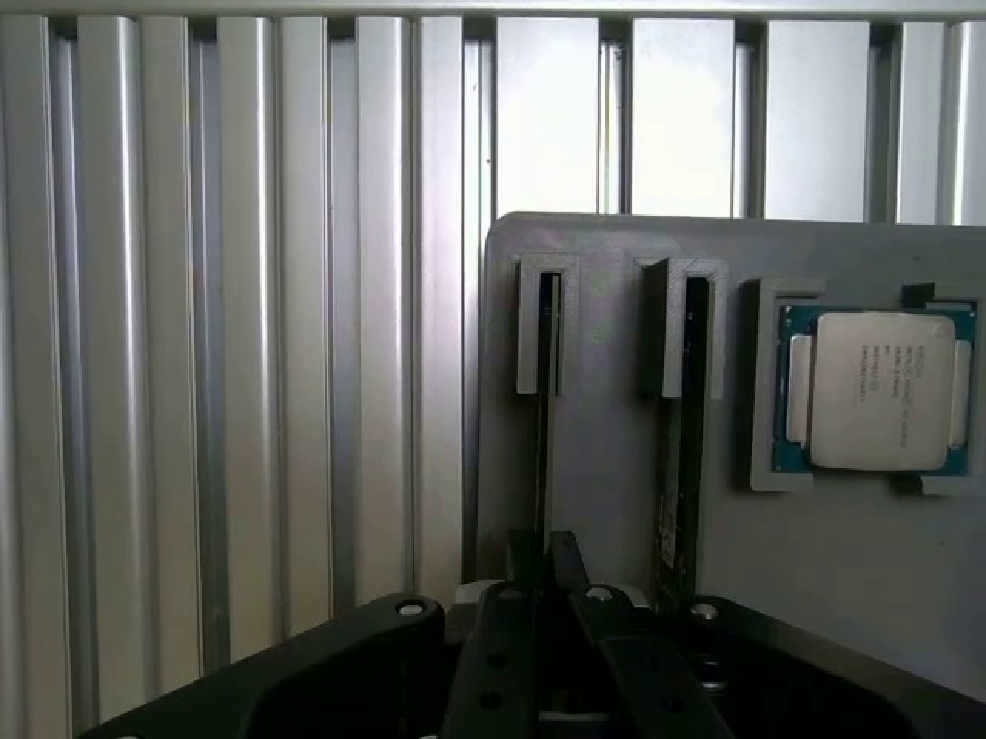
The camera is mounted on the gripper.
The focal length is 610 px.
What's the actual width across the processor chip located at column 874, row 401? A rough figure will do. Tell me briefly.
About 0.05m.
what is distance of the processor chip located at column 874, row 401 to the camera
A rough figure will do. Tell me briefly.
0.16m or so.
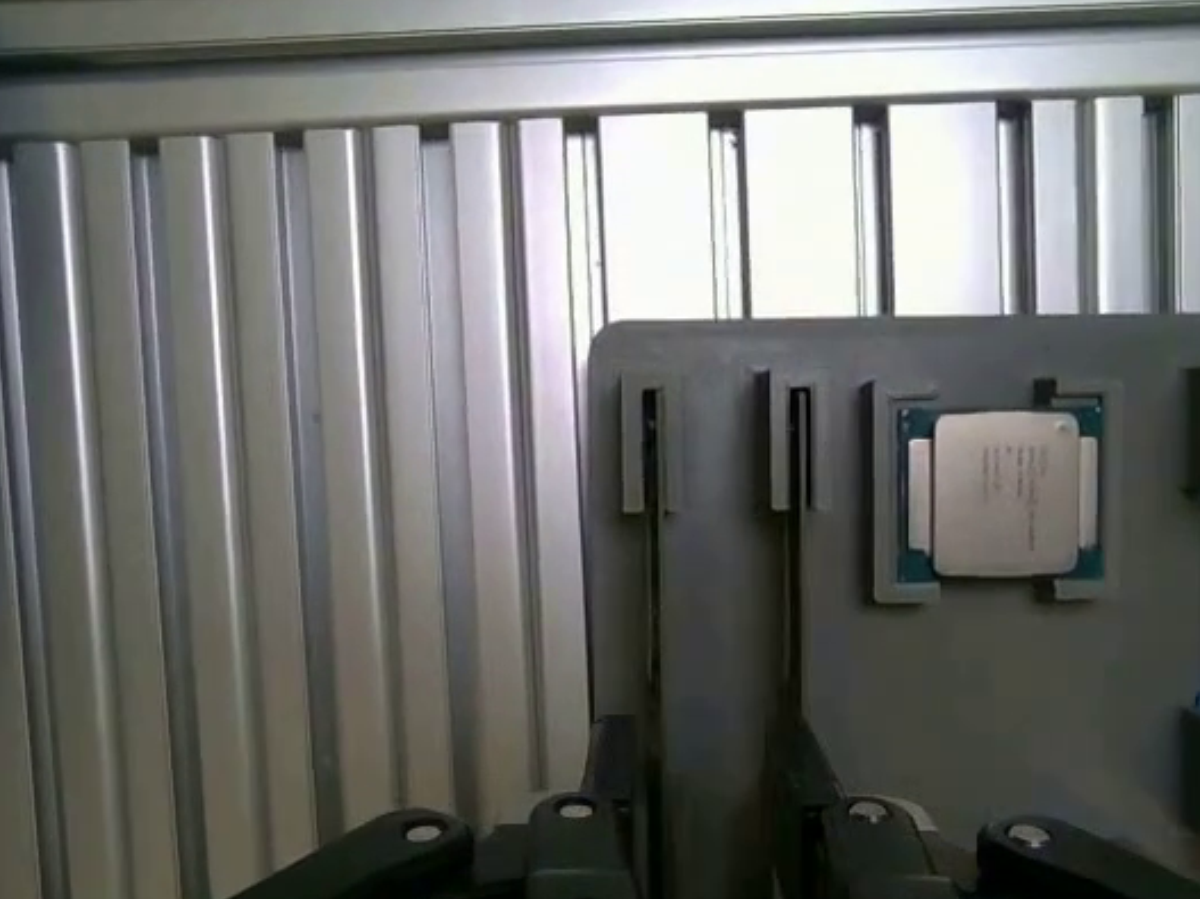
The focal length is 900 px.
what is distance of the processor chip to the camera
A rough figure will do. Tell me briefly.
0.23m or so.
